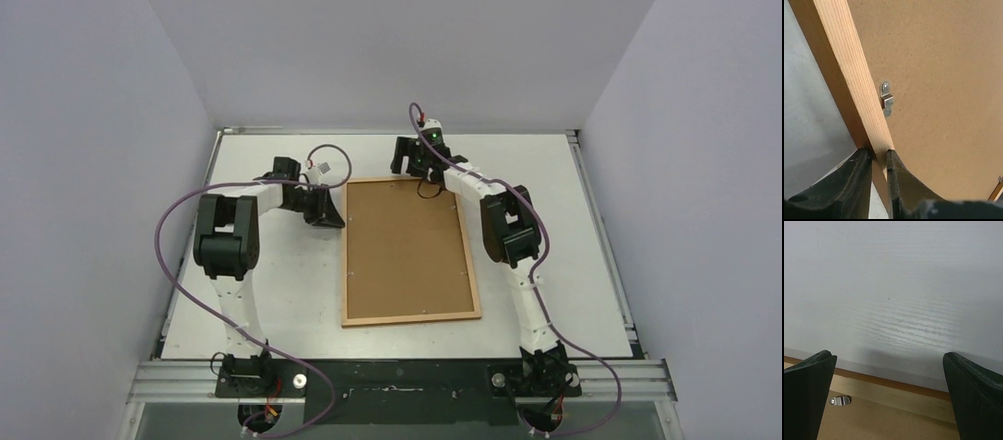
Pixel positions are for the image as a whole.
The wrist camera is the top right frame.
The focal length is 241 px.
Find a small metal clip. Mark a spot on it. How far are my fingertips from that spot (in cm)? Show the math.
Where the fingertips would meet: at (876, 153), depth ≈ 14.9 cm
Small metal clip: at (887, 97), depth ≈ 15.1 cm
Forward = object depth - fingertip depth = 15.1 - 14.9 = 0.2 cm
Right of the fingertips ≈ 0.6 cm
Down from the fingertips ≈ -3.5 cm
Straight-line distance = sqrt(forward^2 + right^2 + down^2) = sqrt(0.2^2 + 0.6^2 + (-3.5)^2) = 3.6 cm
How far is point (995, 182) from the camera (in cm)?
40.8
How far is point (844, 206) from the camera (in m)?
0.069
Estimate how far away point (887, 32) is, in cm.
13.6
